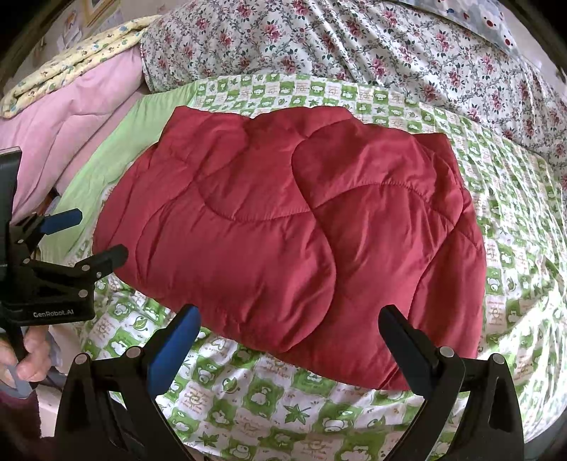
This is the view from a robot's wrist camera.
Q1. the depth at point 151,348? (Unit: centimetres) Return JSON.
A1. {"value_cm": 6.5}

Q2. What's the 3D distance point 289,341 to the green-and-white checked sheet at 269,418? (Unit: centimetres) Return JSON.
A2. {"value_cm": 10.9}

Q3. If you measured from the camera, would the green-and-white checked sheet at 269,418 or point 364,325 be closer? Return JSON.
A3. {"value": "point 364,325"}

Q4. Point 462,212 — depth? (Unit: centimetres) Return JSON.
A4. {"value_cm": 16.3}

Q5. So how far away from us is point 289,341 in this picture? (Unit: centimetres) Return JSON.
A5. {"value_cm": 14.6}

